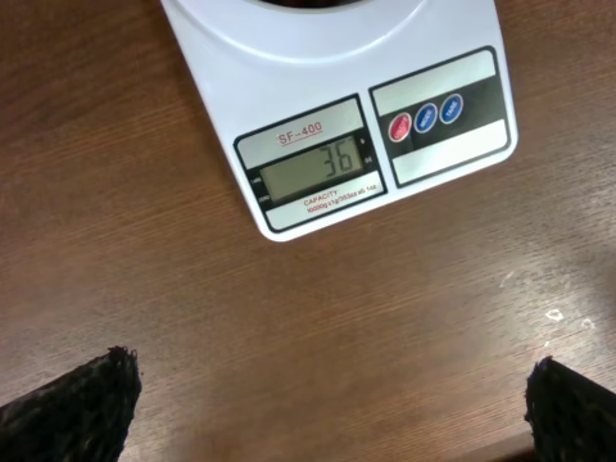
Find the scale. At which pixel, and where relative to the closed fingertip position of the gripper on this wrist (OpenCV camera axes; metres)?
(313, 77), offset (-0.004, -0.109, 0.111)

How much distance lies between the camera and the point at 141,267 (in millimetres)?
253

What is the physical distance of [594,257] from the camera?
25.6 cm

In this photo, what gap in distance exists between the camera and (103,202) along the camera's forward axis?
0.24 m

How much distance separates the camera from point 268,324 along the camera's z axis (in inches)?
10.34

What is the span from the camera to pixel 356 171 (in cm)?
22.3

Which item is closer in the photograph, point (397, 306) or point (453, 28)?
point (453, 28)

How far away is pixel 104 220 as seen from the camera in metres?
0.25

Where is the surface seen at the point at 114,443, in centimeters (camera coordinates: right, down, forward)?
(-4.0, 4.4, 8.9)

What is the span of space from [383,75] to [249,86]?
6.6 cm

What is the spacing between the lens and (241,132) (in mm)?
213

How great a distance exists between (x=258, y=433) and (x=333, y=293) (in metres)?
0.11

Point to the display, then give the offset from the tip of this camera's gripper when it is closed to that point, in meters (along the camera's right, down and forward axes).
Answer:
(320, 163), offset (0.000, -0.070, 0.126)

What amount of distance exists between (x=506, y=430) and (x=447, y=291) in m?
0.12

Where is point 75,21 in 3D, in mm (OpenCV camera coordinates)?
(-119, -107, 222)

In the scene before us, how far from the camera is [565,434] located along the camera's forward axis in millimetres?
81

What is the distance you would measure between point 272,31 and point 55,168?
0.465 feet

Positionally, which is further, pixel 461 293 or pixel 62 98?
pixel 461 293

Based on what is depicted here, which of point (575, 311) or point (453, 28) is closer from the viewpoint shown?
point (453, 28)
